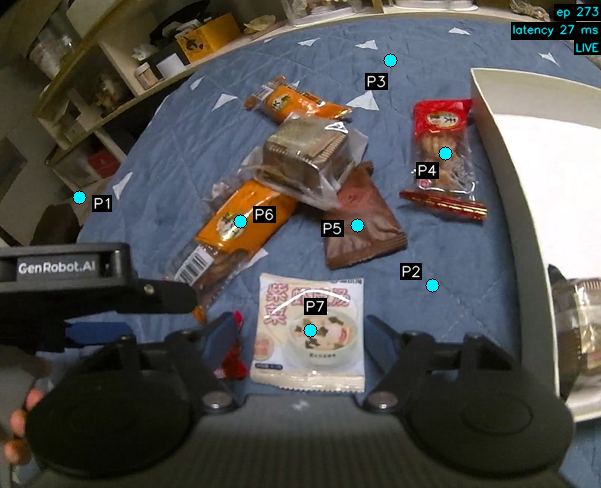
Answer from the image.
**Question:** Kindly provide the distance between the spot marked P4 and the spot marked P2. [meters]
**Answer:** I get 0.100 metres.

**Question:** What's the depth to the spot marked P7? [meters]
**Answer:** That's 0.157 metres.

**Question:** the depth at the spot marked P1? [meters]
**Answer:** The depth is 1.183 metres.

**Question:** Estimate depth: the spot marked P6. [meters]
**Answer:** Roughly 0.199 metres.

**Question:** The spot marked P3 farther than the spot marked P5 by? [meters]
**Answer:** Approximately 0.095 metres.

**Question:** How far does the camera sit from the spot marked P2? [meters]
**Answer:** The camera is 0.160 metres from the spot marked P2.

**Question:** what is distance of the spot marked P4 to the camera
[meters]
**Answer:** Roughly 0.179 metres from the viewpoint.

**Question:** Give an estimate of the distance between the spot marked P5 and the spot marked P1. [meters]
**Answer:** My estimate is 1.643 metres.

